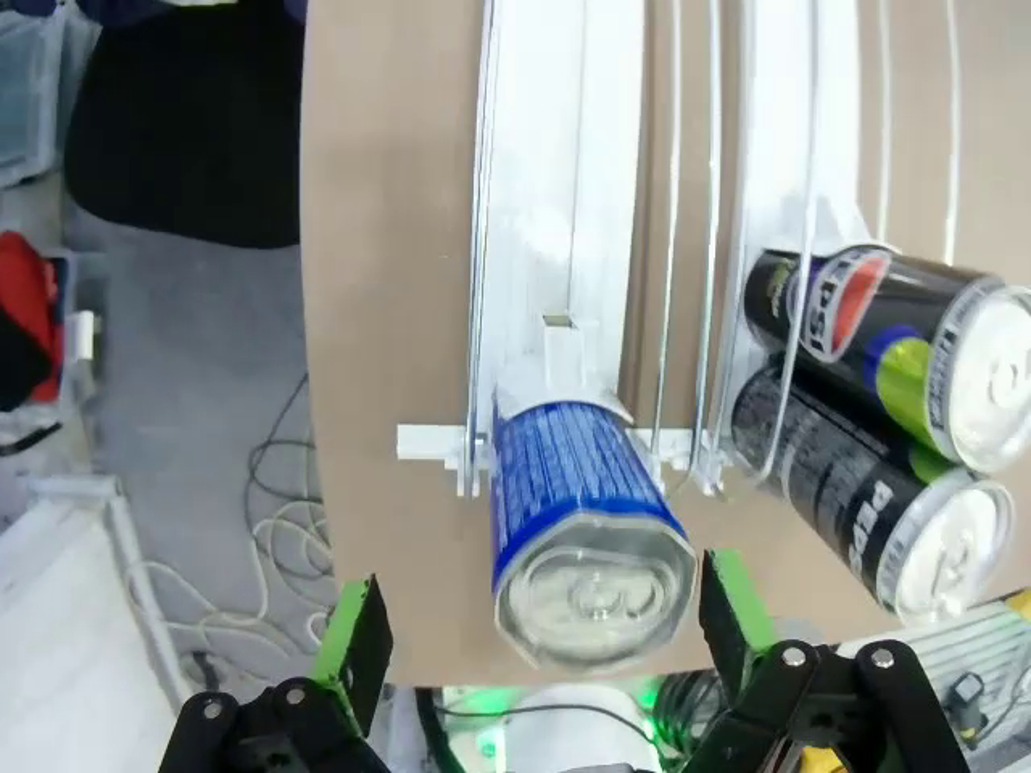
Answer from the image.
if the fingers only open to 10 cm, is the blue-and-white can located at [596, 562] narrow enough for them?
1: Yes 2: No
1

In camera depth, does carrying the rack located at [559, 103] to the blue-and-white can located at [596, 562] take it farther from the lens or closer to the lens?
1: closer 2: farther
1

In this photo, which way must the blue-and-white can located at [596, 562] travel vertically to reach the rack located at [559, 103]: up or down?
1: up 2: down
1

